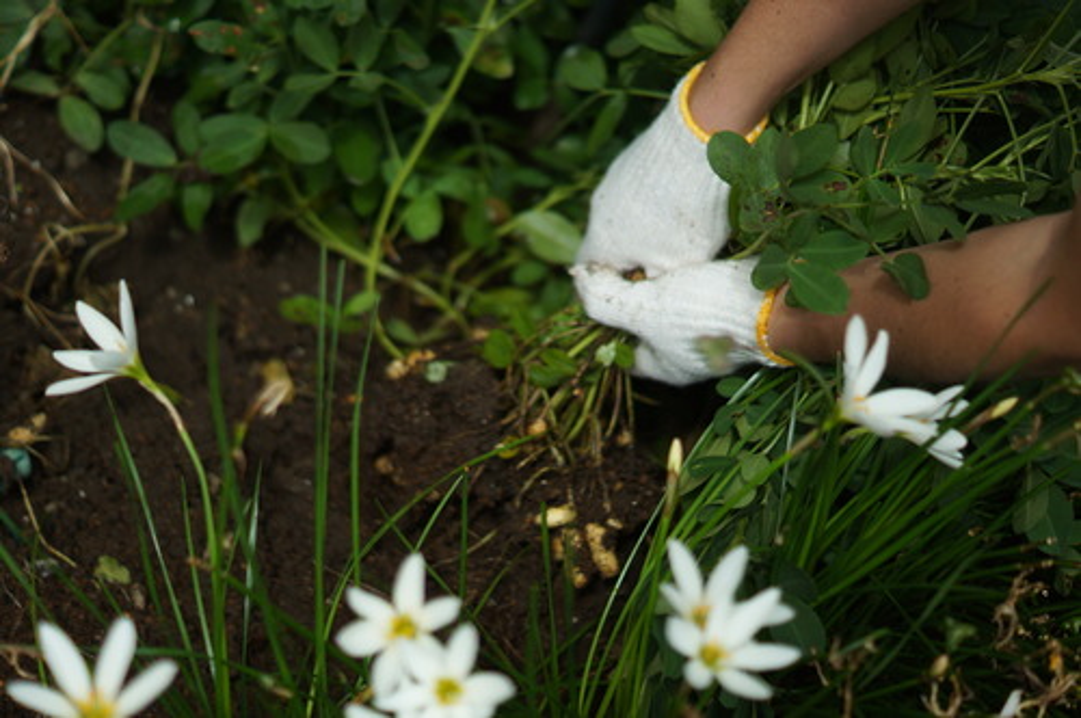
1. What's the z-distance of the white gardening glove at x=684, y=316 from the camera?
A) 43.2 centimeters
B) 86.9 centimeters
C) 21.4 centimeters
B)
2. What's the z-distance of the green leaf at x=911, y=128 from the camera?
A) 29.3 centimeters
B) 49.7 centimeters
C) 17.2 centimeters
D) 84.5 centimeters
D)
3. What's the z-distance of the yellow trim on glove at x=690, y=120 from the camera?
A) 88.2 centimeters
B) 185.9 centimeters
A)
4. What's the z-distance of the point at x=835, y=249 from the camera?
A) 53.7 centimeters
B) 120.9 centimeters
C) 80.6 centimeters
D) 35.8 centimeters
C)
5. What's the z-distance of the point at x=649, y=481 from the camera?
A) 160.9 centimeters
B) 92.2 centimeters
B)
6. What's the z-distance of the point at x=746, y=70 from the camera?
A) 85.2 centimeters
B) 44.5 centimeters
A)
